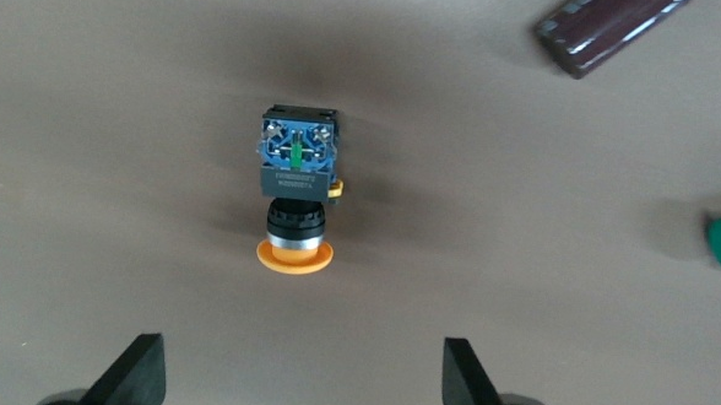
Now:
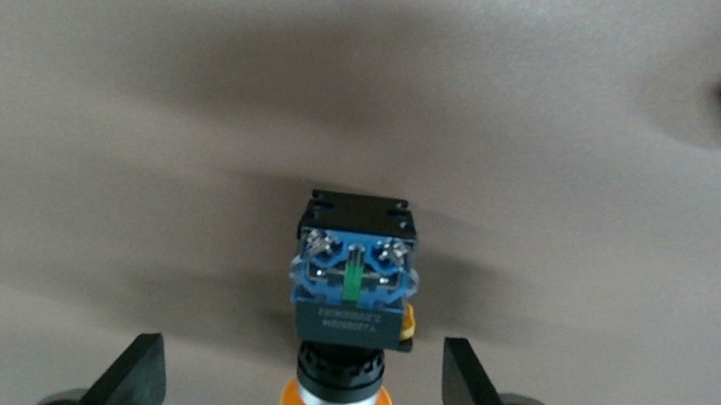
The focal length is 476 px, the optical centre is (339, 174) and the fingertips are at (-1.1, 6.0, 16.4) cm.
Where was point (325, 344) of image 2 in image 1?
[281, 199]
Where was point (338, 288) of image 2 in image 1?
[287, 159]
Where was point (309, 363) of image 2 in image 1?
[273, 215]
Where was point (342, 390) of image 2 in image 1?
[295, 230]
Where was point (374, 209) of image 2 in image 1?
[311, 111]
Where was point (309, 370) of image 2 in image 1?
[273, 219]
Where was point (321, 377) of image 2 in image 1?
[281, 222]
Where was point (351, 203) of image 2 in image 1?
[296, 109]
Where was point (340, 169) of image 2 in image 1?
[290, 90]
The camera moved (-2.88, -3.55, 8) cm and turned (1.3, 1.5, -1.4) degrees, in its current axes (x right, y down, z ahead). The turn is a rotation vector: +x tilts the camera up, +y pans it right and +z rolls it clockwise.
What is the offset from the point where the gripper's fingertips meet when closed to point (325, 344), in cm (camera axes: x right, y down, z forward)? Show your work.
In image 1: (281, 199)
Lens distortion: small
With the camera's turn undone = (281, 199) rotated by (-1.3, -1.5, 1.4) degrees = (267, 208)
Disparity in y = 208 - 344 = -136 px
Pixels from centre = 208 - 174 = 34 px
Depth = (focal length * move down - pixels from centre * move ahead) / disparity = (476 * (-3.55) - 34 * 8) / (-136) = (-1689.8 - 272) / (-136) = -1961.8 / (-136) = 14.4 cm
Right of the camera = (x - centre x) * depth / focal length = (325 - 339) * 14.4 / 476 = -0.4 cm
Down from the camera = (y - centre y) * depth / focal length = (344 - 174) * 14.4 / 476 = 5.1 cm
From the fingertips = (right, down, depth) - fingertips = (-0.4, 5.1, 14.4) - (-1.1, 6.0, 16.4) = (0.7, -0.9, -2.0) cm
Would the fingertips close on that exact spot? maybe
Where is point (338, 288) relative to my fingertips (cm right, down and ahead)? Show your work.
In image 1: (287, 159)
Lens distortion: small
With the camera's turn undone = (287, 159) rotated by (-1.3, -1.5, 1.4) degrees = (275, 168)
Disparity in y = 168 - 288 = -120 px
Pixels from centre = 168 - 174 = -6 px
Depth = (focal length * move down - pixels from centre * move ahead) / disparity = (476 * (-3.55) - (-6) * 8) / (-120) = (-1689.8 - (-48)) / (-120) = -1641.8 / (-120) = 13.7 cm
Right of the camera = (x - centre x) * depth / focal length = (338 - 339) * 13.7 / 476 = 0.0 cm
Down from the camera = (y - centre y) * depth / focal length = (288 - 174) * 13.7 / 476 = 3.3 cm
From the fingertips = (right, down, depth) - fingertips = (0.0, 3.3, 13.7) - (-1.1, 6.0, 16.4) = (1.1, -2.7, -2.7) cm
Would the fingertips close on that exact spot? no
